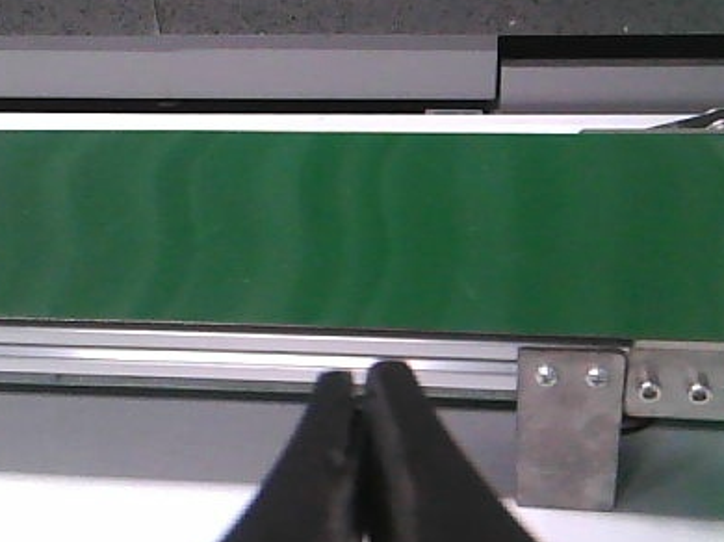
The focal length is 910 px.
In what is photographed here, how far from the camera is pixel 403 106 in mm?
594

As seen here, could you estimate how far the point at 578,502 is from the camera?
320mm

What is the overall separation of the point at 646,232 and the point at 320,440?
26.8cm

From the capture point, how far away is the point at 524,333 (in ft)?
0.965

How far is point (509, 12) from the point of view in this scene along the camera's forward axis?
535 mm

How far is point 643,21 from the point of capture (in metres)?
0.526

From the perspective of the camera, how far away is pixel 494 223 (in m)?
0.348

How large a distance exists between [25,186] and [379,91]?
0.860 ft

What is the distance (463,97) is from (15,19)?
0.974 ft

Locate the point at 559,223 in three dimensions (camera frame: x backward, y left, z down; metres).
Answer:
(-0.346, -0.075, -0.018)

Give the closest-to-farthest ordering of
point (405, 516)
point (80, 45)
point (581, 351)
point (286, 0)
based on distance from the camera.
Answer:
point (405, 516), point (581, 351), point (286, 0), point (80, 45)

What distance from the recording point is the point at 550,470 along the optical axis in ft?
1.033

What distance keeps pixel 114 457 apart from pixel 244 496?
0.057 metres

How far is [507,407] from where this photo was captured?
0.319 m

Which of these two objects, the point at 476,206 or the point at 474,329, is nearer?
the point at 474,329

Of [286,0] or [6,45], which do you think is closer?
[286,0]

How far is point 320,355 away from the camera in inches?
12.04

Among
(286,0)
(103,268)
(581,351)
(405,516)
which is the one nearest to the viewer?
(405,516)

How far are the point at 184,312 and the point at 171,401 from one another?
8.2 centimetres

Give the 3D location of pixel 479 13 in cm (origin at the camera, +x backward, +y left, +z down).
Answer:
(-53.8, -7.1, -15.5)

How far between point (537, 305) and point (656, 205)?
0.082 metres

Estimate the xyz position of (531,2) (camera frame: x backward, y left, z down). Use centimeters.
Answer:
(-53.0, -10.1, -16.0)

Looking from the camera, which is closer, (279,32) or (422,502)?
(422,502)
